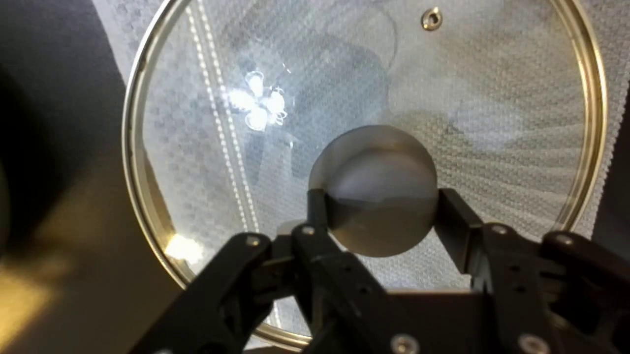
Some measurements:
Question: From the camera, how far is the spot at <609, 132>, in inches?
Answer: Approx. 10.4 inches.

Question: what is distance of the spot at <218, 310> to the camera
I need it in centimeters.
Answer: Approx. 8.7 centimeters.

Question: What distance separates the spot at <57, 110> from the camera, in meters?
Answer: Approx. 0.255 meters.

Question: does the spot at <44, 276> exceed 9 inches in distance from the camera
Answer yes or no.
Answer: Yes.

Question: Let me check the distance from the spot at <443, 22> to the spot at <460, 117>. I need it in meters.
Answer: Approx. 0.066 meters.

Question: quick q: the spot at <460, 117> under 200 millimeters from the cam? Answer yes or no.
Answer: No.

